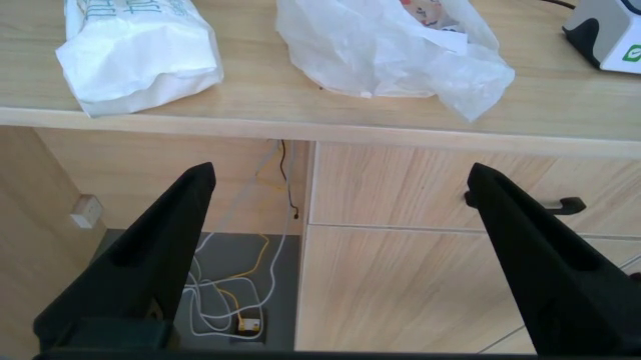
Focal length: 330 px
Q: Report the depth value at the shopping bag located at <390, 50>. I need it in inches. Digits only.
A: 9.0
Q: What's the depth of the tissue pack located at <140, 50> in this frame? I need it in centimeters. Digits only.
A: 24.0
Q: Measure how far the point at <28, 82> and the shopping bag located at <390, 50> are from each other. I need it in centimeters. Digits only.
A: 31.6
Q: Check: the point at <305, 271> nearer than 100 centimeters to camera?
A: yes
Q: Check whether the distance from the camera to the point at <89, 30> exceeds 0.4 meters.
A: no
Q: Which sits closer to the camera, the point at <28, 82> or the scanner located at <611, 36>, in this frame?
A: point at <28, 82>
